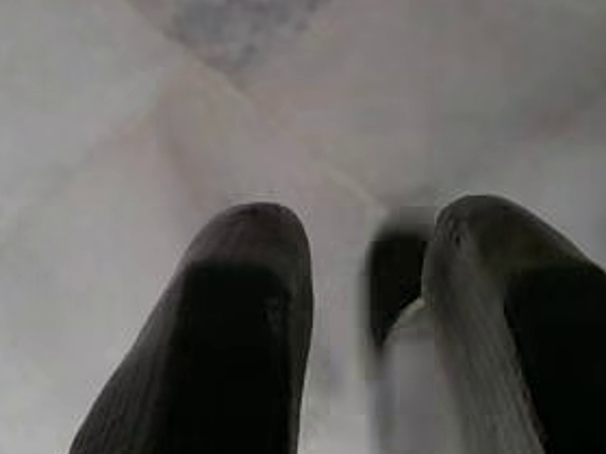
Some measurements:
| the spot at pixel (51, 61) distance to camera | 686 millimetres |
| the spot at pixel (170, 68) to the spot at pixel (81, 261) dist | 165 millimetres |
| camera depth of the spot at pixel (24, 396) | 693 millimetres |
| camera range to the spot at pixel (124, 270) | 685 millimetres |
